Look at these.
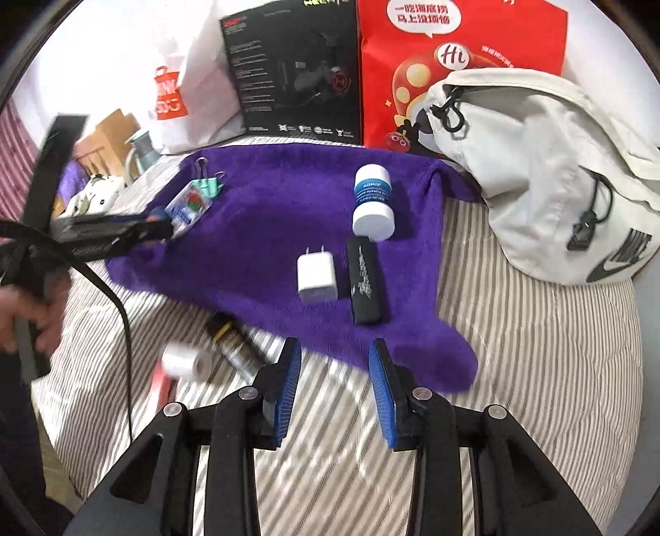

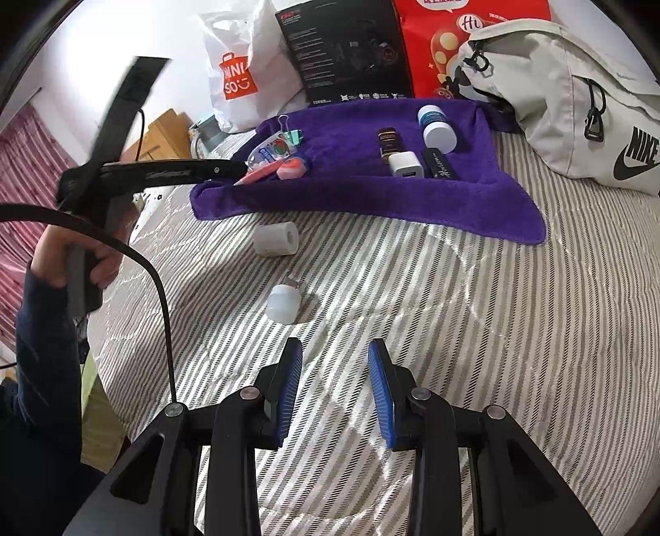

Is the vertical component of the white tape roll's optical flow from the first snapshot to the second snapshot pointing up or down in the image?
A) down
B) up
B
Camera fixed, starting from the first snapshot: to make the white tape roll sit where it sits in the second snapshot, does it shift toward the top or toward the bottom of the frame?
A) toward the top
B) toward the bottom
A
